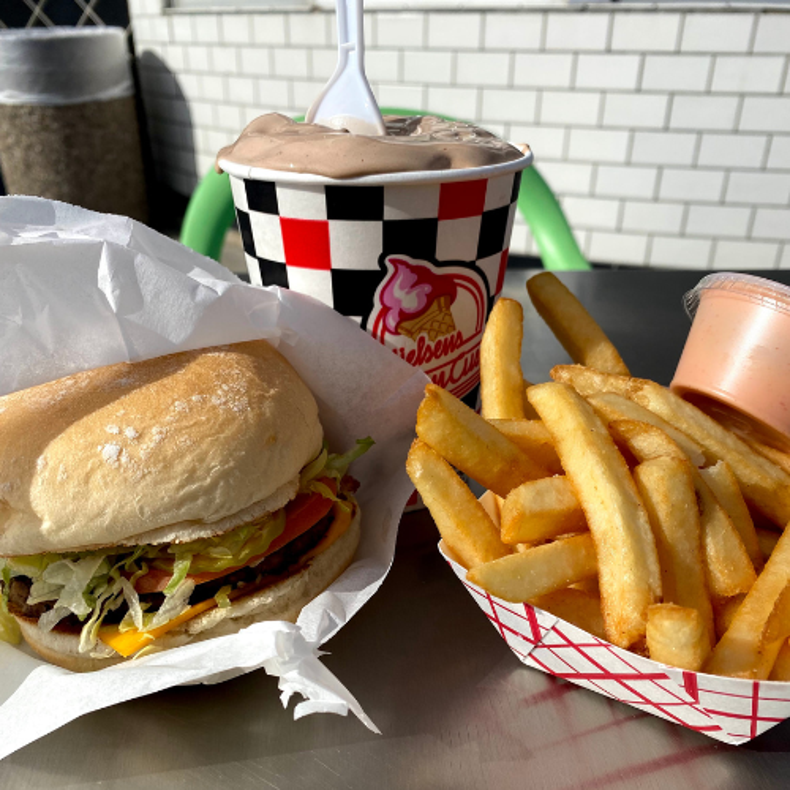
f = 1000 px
Give the 3D distance separating the burger patty at (x=198, y=594) and the tomato slice at (x=293, y=530).
[a] 0.9 in
[b] 2.2 in
[c] 1.4 in
Answer:
[c]
What margin of depth does the cup of frozen custard at (x=384, y=228) have over the french fry at (x=605, y=509)?
[a] 2.2 in
[b] 4.2 in
Answer:
[a]
Along the viewing direction, how far away is the melted cheese?
[a] 21.2 in
[b] 11.7 in
Answer:
[b]
What's the depth to the tomato slice at (x=293, y=530)?
[a] 12.5 in
[b] 23.0 in
Answer:
[a]
What distance separates the bottom bun at (x=217, y=620) from the camera?
[a] 11.8 in
[b] 7.2 in
[c] 4.4 in
[d] 19.4 in
Answer:
[a]
distance from the cup of frozen custard at (x=384, y=228) to the bottom bun at (x=217, y=620)?
[a] 8.4 in
[b] 5.3 in
[c] 21.1 in
[d] 13.3 in
Answer:
[b]
